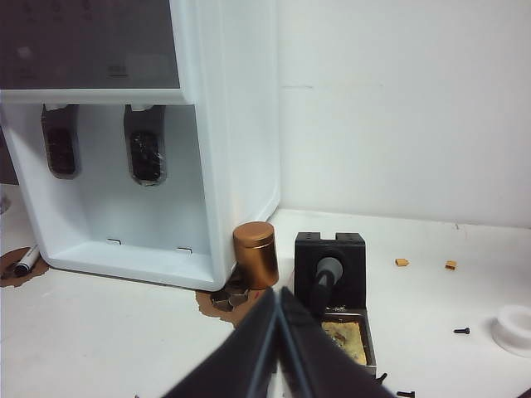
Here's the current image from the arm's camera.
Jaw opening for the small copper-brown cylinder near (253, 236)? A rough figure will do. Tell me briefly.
To grasp the small copper-brown cylinder near (253, 236), the gripper must open about 4cm.
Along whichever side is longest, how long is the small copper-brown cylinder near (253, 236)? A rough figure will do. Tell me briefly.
At full length, the small copper-brown cylinder near (253, 236) measures close to 8cm.
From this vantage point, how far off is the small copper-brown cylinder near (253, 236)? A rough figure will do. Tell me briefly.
From the lens, the small copper-brown cylinder near (253, 236) is about 41cm away.
